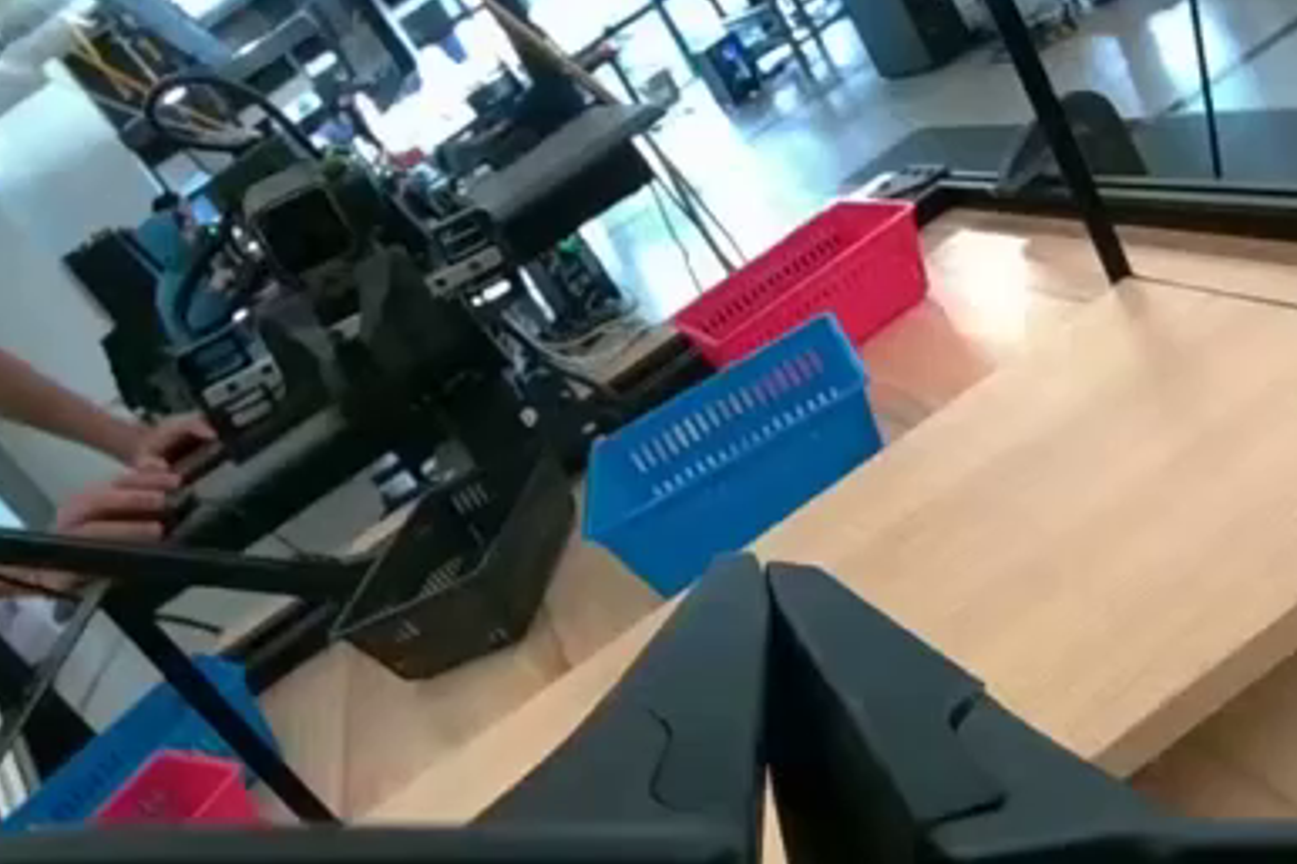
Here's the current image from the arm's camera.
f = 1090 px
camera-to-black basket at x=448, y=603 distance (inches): 22.9
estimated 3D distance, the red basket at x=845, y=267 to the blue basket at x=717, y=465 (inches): 12.6
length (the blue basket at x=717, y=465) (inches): 4.6
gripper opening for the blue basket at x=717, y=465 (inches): 2.4
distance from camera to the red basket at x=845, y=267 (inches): 27.4
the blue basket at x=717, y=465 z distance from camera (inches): 16.2
